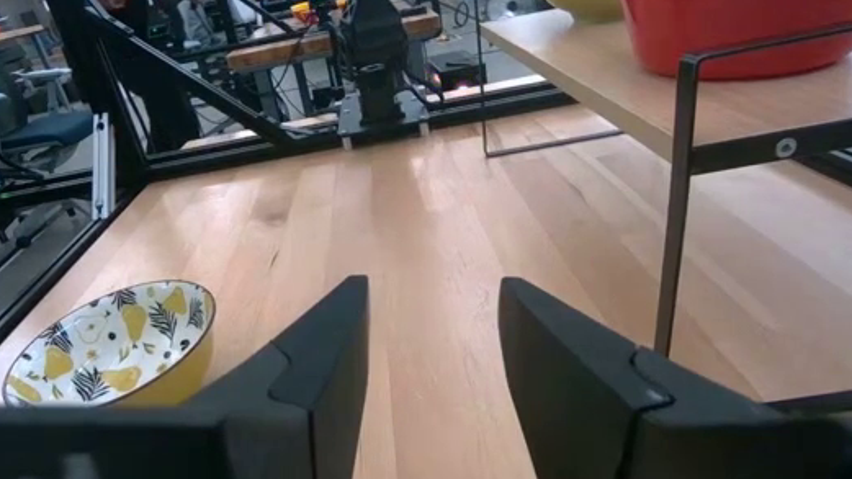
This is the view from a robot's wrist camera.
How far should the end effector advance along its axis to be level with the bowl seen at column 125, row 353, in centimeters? 21.6
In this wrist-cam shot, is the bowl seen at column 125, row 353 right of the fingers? no
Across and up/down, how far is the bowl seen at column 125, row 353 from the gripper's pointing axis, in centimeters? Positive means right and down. -19.0, 15.5
